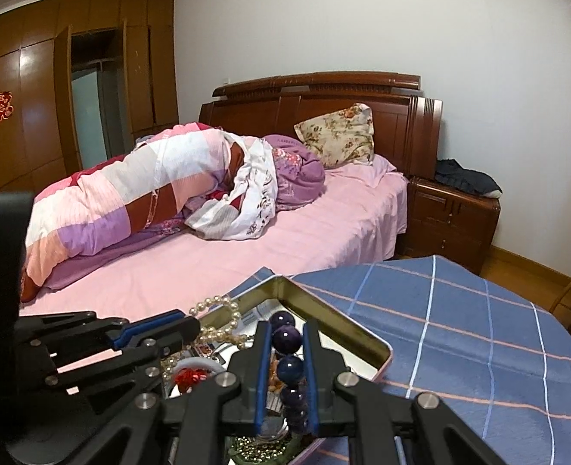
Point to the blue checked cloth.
(486,334)
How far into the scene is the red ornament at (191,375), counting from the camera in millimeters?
It's about 195 mm away.
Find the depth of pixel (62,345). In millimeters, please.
I'd estimate 97 mm.
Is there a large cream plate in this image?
no
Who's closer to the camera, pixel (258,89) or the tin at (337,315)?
Closer: the tin at (337,315)
